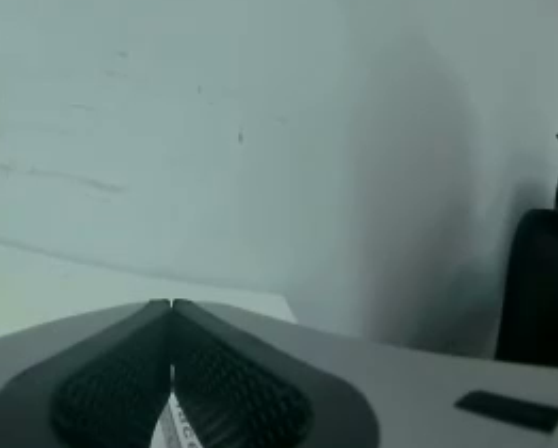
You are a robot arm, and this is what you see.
What is the distance between the camera and the point at (73, 88)?
=> 37.0 centimetres
distance from camera to the point at (218, 30)?
=> 40.9 centimetres
Report the depth value at the point at (469, 141).
=> 63.7 centimetres
Camera distance of the point at (35, 122)?
=> 36.8 centimetres
